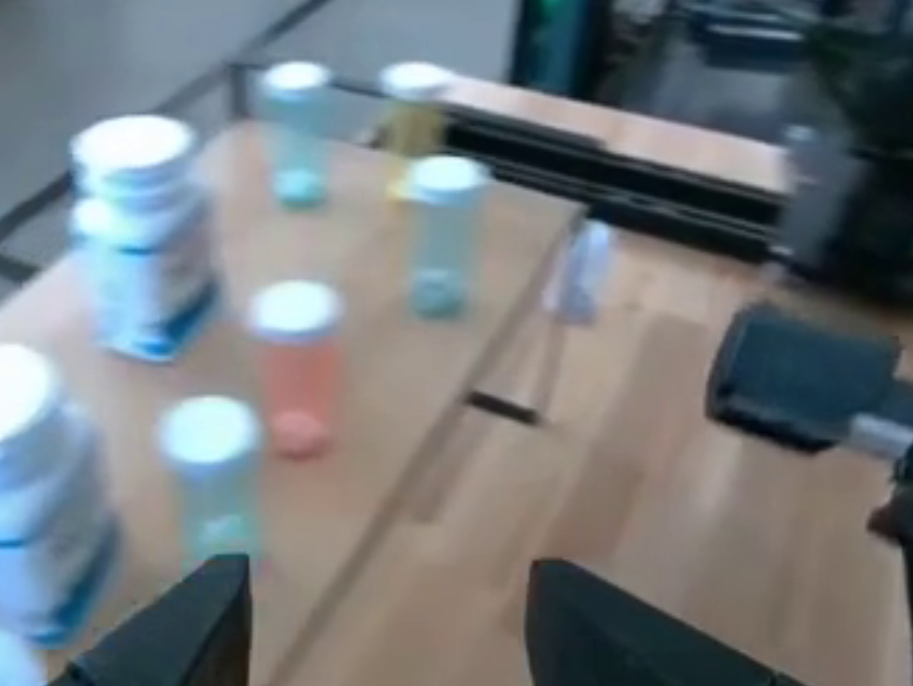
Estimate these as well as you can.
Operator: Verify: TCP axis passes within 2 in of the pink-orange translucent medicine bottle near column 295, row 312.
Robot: yes
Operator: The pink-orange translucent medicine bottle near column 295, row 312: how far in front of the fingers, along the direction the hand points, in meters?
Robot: about 0.188 m
